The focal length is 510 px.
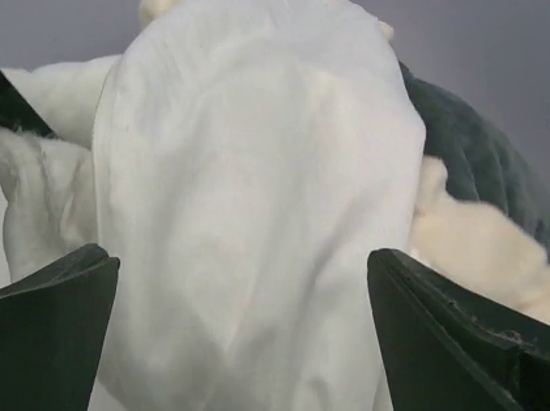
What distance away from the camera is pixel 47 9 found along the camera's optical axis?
0.613m

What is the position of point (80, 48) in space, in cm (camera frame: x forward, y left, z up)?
(68.0, 26.5, 21.3)

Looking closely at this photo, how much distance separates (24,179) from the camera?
22.1cm

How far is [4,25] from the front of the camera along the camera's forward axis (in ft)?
1.950

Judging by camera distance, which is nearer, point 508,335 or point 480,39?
point 508,335

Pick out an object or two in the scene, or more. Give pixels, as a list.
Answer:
- white cloth (252,208)

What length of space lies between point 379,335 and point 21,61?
65.5 cm

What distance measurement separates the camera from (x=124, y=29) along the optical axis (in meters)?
0.699

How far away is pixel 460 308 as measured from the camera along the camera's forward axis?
3.82 inches

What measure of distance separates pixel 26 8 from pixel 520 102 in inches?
24.58

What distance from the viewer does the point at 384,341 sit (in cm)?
13.5

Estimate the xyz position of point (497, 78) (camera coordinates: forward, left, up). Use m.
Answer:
(0.677, -0.288, 0.164)

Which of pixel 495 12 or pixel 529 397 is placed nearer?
pixel 529 397

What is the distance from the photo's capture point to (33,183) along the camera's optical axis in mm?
222

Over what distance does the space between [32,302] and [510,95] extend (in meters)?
0.696

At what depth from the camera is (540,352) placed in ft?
0.238

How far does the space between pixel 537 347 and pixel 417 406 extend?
0.130 ft
